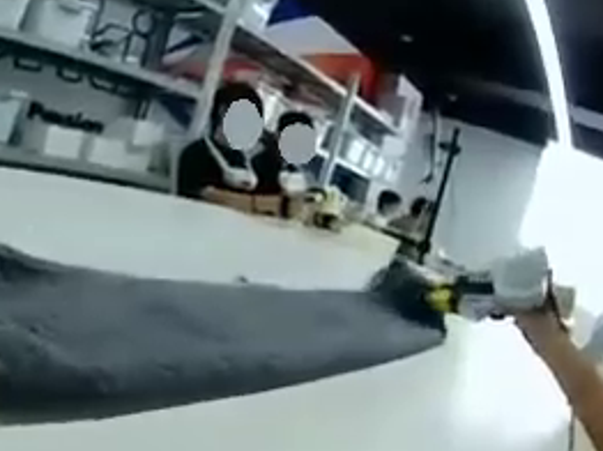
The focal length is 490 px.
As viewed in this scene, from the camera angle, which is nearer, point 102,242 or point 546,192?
point 102,242

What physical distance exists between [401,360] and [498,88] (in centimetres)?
529.6

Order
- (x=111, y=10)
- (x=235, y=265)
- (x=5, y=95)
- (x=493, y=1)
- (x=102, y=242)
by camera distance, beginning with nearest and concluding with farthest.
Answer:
(x=102, y=242)
(x=235, y=265)
(x=5, y=95)
(x=111, y=10)
(x=493, y=1)

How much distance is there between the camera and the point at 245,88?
6.356 feet

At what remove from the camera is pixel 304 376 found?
39.4cm

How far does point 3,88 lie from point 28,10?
614 millimetres

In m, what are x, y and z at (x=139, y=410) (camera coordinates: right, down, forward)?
(-0.091, 0.106, 0.255)

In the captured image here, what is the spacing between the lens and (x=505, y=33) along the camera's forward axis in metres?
3.89

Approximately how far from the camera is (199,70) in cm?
329.1

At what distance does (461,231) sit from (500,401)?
214.30 inches

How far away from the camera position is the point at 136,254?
613mm

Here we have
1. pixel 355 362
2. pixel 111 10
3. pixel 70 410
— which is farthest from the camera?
pixel 111 10

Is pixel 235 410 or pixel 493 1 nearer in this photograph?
pixel 235 410

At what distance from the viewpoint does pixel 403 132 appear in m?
5.22

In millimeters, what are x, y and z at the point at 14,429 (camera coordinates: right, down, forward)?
(-135, 96, 189)

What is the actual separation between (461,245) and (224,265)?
5.39m

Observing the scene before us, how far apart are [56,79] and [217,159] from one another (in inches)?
55.27

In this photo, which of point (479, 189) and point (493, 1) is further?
point (479, 189)

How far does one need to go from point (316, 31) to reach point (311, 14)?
0.17 meters

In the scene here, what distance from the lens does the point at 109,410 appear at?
241 mm

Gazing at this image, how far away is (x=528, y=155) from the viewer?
543.7cm

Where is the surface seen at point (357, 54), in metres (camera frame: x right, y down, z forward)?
(0.674, -1.835, 5.031)

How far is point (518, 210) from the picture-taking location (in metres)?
5.43
